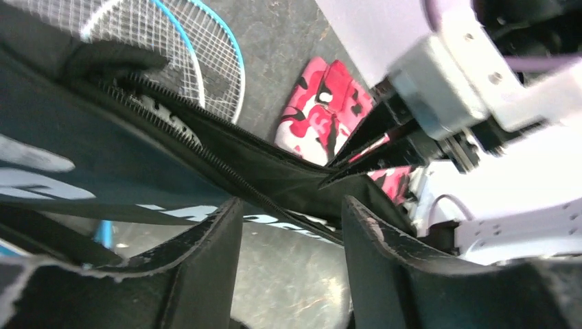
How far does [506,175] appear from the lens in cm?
71.5

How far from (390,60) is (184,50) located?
466 mm

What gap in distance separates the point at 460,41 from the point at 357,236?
0.09 m

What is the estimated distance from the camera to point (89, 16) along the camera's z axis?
1.072 feet

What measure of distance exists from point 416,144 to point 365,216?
8.8 cm

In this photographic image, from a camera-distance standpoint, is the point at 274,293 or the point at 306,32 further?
the point at 306,32

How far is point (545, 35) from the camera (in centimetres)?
18.6

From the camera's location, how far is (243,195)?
158mm

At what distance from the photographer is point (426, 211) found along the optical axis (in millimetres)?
719

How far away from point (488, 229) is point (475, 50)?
430 mm

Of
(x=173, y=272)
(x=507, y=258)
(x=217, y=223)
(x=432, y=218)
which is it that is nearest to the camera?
(x=173, y=272)

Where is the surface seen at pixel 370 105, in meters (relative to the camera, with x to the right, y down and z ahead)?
(0.152, -0.123, 0.606)

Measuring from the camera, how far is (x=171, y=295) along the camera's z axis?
6.5cm

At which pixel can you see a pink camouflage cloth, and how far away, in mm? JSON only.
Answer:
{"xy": [322, 110], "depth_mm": 522}

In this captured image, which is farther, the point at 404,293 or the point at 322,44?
the point at 322,44

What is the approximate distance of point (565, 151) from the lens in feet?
2.05

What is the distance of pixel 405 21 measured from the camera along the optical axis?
0.61 m

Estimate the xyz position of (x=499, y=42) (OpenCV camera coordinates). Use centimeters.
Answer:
(13.0, -7.9, 18.7)
